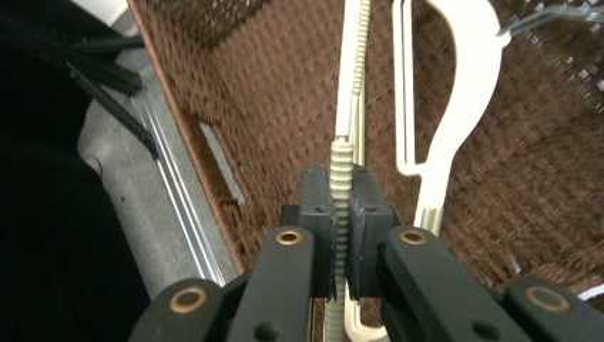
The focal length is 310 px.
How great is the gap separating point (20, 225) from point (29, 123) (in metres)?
0.45

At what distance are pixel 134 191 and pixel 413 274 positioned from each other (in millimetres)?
1375

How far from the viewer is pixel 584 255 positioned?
20.8 centimetres

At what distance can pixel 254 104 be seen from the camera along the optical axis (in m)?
0.34

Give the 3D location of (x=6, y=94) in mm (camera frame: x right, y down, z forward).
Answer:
(-945, -242, 982)

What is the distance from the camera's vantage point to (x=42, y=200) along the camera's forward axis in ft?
3.10

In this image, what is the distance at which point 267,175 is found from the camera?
0.30 metres

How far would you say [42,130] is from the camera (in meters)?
1.14

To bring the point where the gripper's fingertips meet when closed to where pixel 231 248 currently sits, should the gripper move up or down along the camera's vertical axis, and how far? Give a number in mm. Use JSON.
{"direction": "down", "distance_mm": 41}

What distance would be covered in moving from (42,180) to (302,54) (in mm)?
1083

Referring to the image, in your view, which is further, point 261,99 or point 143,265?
point 143,265

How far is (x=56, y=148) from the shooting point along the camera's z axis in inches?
44.84

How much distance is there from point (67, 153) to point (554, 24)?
57.02 inches

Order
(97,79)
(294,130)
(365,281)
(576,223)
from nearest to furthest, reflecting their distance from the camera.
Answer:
(365,281)
(576,223)
(294,130)
(97,79)

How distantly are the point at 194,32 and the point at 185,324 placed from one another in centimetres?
35.8

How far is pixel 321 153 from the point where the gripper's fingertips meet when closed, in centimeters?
19.4

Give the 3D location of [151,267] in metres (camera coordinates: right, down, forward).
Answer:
(-0.558, 0.359, 1.141)

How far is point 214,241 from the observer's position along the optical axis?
3.496 ft

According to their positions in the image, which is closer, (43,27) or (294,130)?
(294,130)

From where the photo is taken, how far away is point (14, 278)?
738 mm

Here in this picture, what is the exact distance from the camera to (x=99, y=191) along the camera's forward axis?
1204 millimetres

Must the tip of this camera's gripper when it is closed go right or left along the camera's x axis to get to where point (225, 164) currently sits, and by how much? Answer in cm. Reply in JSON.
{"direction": "left", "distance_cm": 7.8}

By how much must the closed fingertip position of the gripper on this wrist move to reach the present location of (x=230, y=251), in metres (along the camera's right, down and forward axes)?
(-0.054, 0.043, 0.078)

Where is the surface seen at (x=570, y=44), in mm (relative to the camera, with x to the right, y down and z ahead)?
(202, -95, 232)

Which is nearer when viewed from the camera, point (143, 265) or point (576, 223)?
point (576, 223)

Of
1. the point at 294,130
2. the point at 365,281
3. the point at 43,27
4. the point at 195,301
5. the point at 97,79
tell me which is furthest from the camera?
the point at 97,79

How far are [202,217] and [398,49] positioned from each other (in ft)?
3.19
